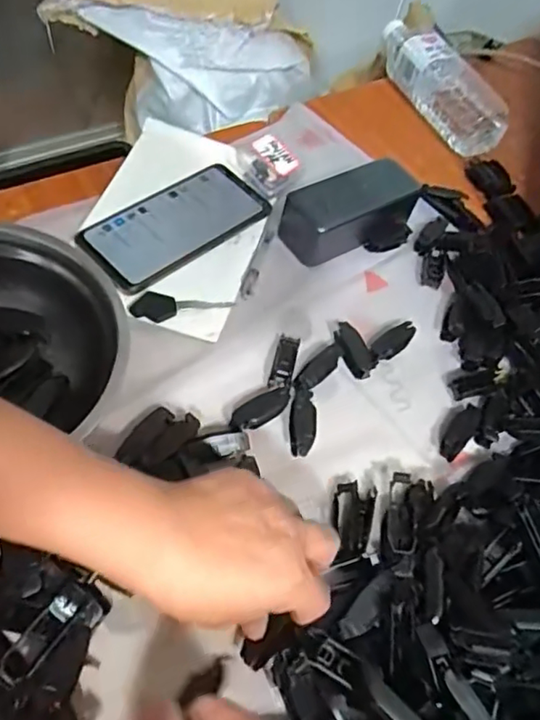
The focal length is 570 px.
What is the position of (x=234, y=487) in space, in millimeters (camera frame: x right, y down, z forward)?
(-19, 67, 301)

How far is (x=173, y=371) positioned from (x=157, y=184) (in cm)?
19.4

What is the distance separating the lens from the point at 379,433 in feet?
1.449

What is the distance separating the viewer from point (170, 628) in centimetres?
35.0

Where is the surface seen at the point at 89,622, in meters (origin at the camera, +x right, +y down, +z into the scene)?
(-0.104, 0.151, 0.329)

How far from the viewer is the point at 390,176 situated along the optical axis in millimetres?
528

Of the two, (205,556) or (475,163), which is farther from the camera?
(475,163)

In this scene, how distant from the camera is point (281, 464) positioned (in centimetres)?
41.6

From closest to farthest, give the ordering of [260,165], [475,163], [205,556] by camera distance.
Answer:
[205,556], [260,165], [475,163]

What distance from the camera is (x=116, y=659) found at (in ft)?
1.100

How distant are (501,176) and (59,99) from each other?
3.512 ft

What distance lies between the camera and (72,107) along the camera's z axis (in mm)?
1315

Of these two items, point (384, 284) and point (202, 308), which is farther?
point (384, 284)

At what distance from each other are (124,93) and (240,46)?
0.319m

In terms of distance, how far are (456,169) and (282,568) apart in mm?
491

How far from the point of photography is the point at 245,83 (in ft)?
3.506

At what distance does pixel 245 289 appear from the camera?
0.488m

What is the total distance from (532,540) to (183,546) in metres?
0.228

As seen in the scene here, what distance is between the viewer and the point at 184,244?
49.7 centimetres

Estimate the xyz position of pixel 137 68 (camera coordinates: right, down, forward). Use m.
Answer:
(-0.257, -0.566, 1.112)

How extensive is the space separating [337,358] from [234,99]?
81.1cm

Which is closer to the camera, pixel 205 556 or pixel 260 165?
pixel 205 556

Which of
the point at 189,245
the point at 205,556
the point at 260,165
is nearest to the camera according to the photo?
the point at 205,556
